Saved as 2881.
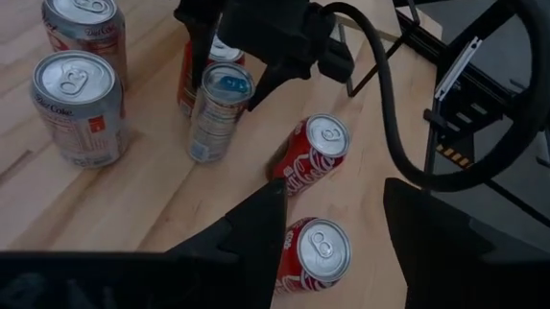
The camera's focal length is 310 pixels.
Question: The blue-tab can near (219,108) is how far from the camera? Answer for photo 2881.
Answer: ~289 mm

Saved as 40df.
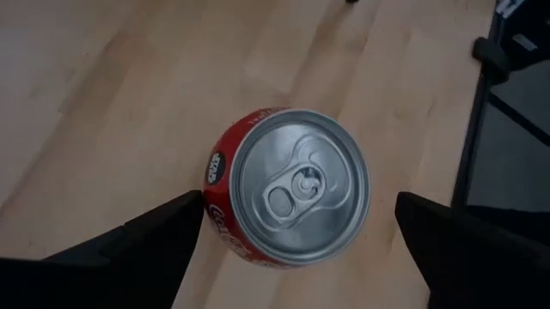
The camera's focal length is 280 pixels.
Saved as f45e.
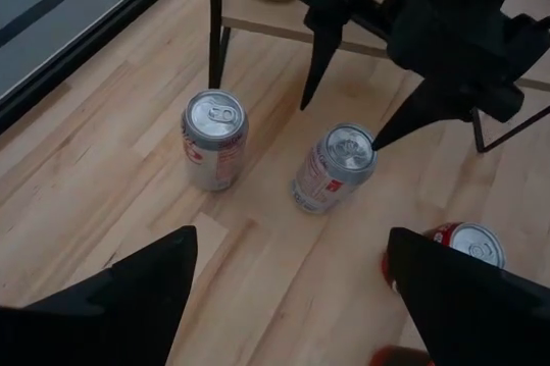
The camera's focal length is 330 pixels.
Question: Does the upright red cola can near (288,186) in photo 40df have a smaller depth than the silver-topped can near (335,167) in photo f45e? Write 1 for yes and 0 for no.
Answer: 1

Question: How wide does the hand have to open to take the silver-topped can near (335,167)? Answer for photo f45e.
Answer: ~58 mm

